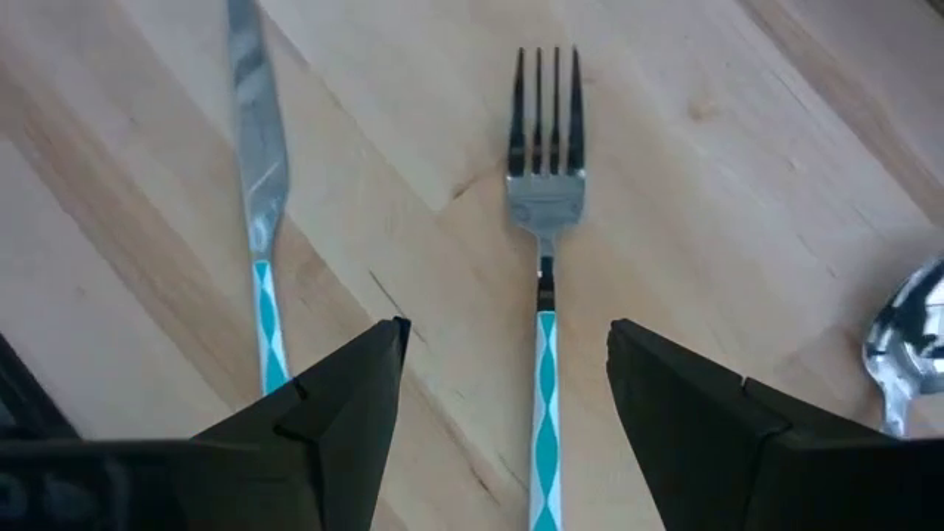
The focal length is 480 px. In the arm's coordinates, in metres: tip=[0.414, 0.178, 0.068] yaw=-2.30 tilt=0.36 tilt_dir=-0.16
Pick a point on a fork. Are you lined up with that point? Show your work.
Fork: at (543, 251)
Where the gripper would land: (537, 304)
Error right in the image: about 0.002 m
Error up in the image: about 0.020 m
Image right, in the arm's axes = (cos(yaw), sin(yaw)) = (cos(-2.30), sin(-2.30)) = (-0.666, -0.746)
Image up, in the arm's axes = (-sin(yaw), cos(yaw)) = (0.746, -0.666)
Move = error right * image right + error up * image up = 0.002 * (-0.666, -0.746) + 0.020 * (0.746, -0.666) = (0.014, -0.015) m
Goal = tip + move = (0.414, 0.178) + (0.014, -0.015) = (0.428, 0.163) m
Distance to move = sqrt(0.014^2 + (-0.015)^2) = 0.021 m
Lined up (within 0.02 m)? 0.021 >= 0.02, so no
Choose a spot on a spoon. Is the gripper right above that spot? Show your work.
Spoon: at (907, 332)
Where the gripper would land: (537, 304)
Error right in the image: about 0.122 m
Error up in the image: about -0.005 m
Image right, in the arm's axes = (cos(yaw), sin(yaw)) = (cos(-2.30), sin(-2.30)) = (-0.666, -0.746)
Image up, in the arm's axes = (-sin(yaw), cos(yaw)) = (0.746, -0.666)
Move = error right * image right + error up * image up = 0.122 * (-0.666, -0.746) + (-0.005) * (0.746, -0.666) = (-0.085, -0.088) m
Goal = tip + move = (0.414, 0.178) + (-0.085, -0.088) = (0.329, 0.090) m
Distance to move = sqrt((-0.085)^2 + (-0.088)^2) = 0.122 m
Lined up (within 0.02 m)? 0.122 >= 0.02, so no
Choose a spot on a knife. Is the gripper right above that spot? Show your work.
Knife: at (260, 192)
Where the gripper would land: (537, 304)
Error right in the image: about -0.111 m
Error up in the image: about 0.043 m
Image right, in the arm's axes = (cos(yaw), sin(yaw)) = (cos(-2.30), sin(-2.30)) = (-0.666, -0.746)
Image up, in the arm's axes = (-sin(yaw), cos(yaw)) = (0.746, -0.666)
Move = error right * image right + error up * image up = -0.111 * (-0.666, -0.746) + 0.043 * (0.746, -0.666) = (0.106, 0.054) m
Goal = tip + move = (0.414, 0.178) + (0.106, 0.054) = (0.520, 0.232) m
Distance to move = sqrt(0.106^2 + 0.054^2) = 0.119 m
Lined up (within 0.02 m)? 0.119 >= 0.02, so no
